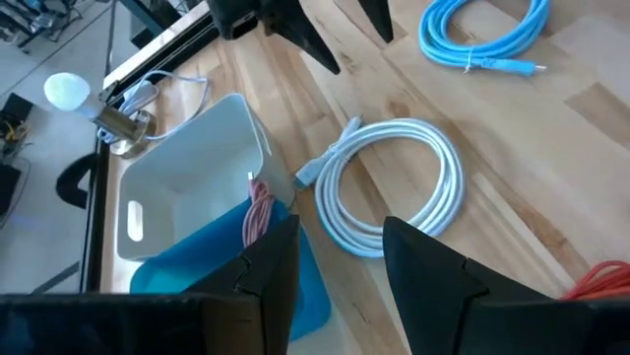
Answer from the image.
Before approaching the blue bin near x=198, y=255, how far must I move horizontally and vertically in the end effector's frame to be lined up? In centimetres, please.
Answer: The gripper should go 14.0 centimetres to the left and 13.9 centimetres down.
